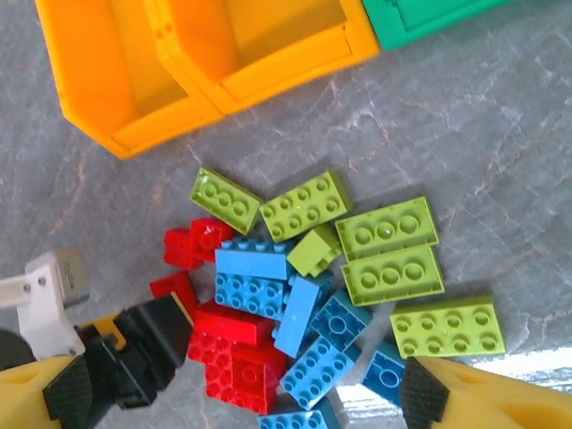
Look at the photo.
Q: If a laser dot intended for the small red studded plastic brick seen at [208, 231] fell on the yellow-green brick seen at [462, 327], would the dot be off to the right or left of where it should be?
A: Right
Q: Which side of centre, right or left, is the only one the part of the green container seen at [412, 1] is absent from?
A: Left
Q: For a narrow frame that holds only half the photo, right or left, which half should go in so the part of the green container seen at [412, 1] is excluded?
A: Left
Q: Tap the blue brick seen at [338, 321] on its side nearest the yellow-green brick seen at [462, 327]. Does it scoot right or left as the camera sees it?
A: Left
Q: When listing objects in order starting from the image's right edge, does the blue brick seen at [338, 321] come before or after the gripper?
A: Before
